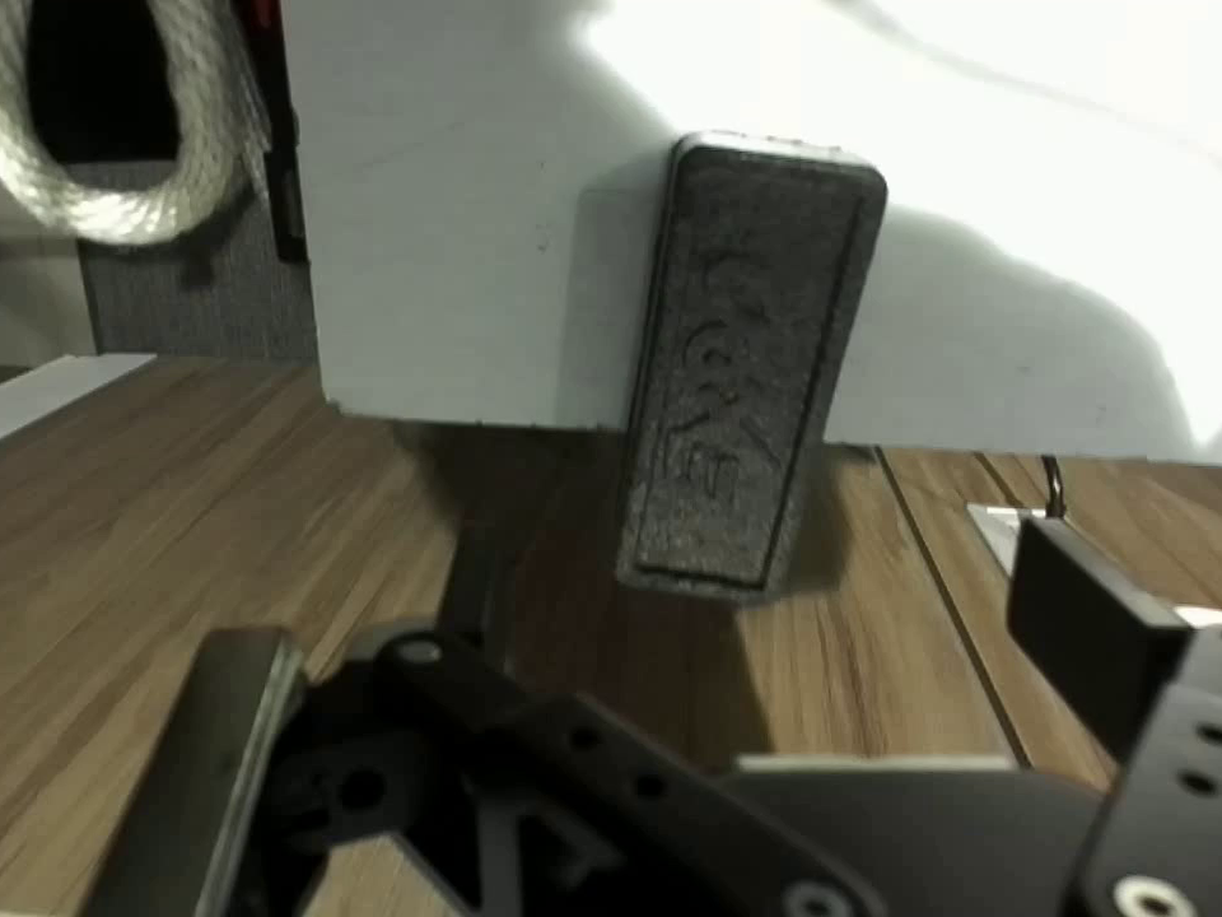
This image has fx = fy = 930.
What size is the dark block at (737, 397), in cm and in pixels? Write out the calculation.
Physical span ≈ 13.0 cm
Edge pixels: (701, 594), (786, 141)
Apparent span = √((786 − 701)² + (594 − 141)²) = 461 px
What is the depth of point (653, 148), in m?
0.251
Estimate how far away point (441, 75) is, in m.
0.252
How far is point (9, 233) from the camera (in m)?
1.241
